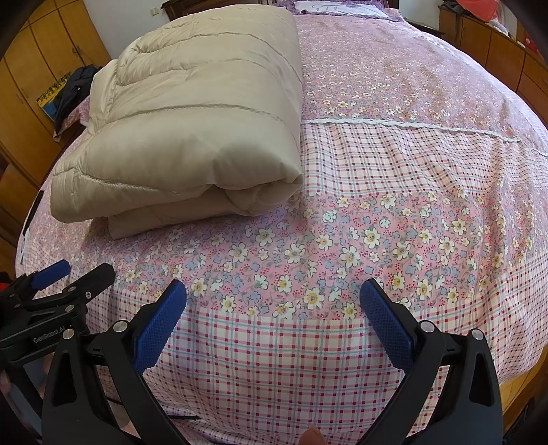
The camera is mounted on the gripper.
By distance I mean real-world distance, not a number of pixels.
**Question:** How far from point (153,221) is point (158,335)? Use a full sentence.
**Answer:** The distance of point (158,335) from point (153,221) is about 5.0in.

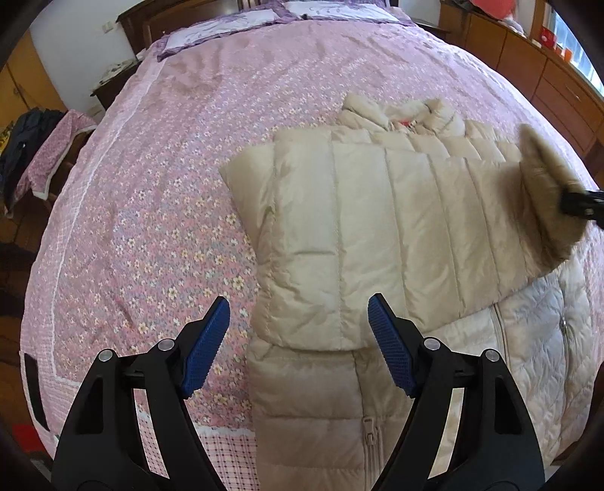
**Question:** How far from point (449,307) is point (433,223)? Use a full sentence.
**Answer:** The distance of point (433,223) from point (449,307) is about 2.8in.

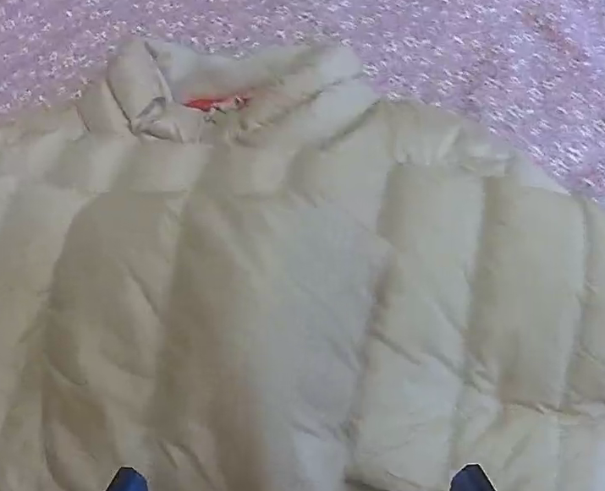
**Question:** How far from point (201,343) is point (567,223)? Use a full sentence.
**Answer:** The distance of point (567,223) from point (201,343) is about 7.2in.

